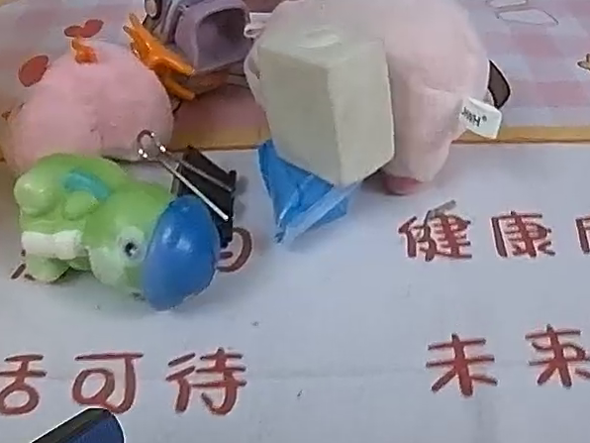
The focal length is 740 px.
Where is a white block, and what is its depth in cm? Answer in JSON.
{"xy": [321, 78], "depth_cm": 24.6}
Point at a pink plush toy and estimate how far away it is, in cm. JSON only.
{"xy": [89, 100], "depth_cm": 28.9}
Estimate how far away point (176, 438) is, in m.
0.23
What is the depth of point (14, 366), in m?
0.24
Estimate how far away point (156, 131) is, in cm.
30.6
